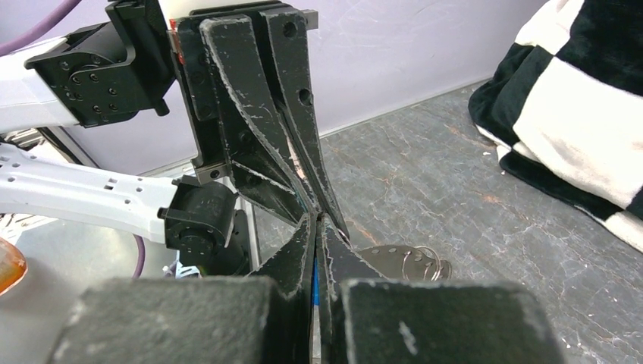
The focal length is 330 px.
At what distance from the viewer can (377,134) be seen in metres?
0.610

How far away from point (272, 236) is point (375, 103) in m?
0.391

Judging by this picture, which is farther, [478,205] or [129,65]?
[478,205]

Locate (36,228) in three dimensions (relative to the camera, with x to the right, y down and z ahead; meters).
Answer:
(-0.556, 0.089, 0.638)

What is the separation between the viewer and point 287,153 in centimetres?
16.0

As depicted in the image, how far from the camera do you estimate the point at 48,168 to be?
342 millimetres

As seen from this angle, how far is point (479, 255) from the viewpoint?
39.8cm

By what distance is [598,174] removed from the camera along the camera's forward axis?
0.374m

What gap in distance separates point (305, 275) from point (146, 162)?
2.317 ft

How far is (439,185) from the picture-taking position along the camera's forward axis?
49.2 centimetres

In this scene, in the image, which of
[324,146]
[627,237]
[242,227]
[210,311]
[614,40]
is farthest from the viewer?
[324,146]

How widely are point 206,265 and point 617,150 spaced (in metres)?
0.479

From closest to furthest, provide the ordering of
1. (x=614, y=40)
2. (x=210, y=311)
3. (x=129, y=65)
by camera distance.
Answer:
(x=210, y=311)
(x=129, y=65)
(x=614, y=40)

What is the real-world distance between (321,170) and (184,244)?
0.258 meters

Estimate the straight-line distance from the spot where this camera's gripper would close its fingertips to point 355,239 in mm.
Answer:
318

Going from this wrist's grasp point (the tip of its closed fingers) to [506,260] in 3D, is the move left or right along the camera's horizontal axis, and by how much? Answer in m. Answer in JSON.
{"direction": "right", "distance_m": 0.223}

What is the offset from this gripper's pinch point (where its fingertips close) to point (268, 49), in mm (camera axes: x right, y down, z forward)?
(-23, -82, 10)

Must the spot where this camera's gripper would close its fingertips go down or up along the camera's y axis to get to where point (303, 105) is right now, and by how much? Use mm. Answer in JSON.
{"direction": "up", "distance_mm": 56}

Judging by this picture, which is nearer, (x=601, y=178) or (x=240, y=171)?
(x=240, y=171)

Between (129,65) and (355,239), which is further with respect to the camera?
(355,239)

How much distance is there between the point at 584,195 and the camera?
406 mm

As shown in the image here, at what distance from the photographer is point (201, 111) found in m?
0.169

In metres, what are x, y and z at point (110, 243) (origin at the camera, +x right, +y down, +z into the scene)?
(-0.362, 0.103, 0.562)

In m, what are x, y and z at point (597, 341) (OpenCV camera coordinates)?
(0.265, 0.152, 0.312)

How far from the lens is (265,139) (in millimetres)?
157

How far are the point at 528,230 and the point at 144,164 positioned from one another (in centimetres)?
69.3

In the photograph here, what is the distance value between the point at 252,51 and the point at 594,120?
15.69 inches
